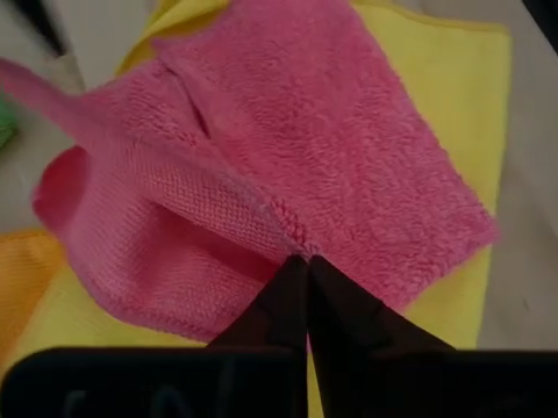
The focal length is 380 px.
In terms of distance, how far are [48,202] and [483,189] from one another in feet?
0.630

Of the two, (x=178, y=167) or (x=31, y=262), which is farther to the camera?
(x=31, y=262)

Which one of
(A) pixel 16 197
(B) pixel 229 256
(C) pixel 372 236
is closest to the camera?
(B) pixel 229 256

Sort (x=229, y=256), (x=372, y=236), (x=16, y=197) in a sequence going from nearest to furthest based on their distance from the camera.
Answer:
(x=229, y=256) → (x=372, y=236) → (x=16, y=197)

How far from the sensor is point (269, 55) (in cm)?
16.3

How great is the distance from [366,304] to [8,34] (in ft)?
0.755

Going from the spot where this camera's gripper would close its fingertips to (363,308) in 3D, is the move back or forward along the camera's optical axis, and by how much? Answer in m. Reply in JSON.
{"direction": "back", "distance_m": 0.037}

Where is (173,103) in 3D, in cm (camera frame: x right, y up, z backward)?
(-4.3, 4.3, -15.4)

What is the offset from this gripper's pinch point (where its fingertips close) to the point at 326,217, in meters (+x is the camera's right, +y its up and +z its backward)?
(0.010, 0.017, -0.045)

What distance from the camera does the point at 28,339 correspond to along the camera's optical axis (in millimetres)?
138

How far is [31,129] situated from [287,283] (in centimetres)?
17.0

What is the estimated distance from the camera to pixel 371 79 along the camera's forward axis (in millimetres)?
171

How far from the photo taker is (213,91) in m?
0.162

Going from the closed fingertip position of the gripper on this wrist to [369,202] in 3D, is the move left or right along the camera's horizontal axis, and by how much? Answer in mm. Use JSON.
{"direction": "right", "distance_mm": 28}

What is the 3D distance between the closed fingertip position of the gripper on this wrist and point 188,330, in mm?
43

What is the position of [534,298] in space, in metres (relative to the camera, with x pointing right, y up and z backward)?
(0.119, -0.042, -0.174)

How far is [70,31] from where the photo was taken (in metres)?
0.199

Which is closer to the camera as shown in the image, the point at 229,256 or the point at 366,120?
the point at 229,256

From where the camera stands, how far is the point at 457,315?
164 millimetres

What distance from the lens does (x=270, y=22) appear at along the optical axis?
16.3cm

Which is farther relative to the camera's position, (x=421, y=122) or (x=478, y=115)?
(x=478, y=115)

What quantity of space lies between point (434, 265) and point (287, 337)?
0.110 meters

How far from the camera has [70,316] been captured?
13.9 cm

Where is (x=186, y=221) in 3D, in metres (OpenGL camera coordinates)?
(-0.031, -0.004, -0.126)

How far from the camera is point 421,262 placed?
0.501 ft

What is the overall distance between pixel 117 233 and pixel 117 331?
4.0cm
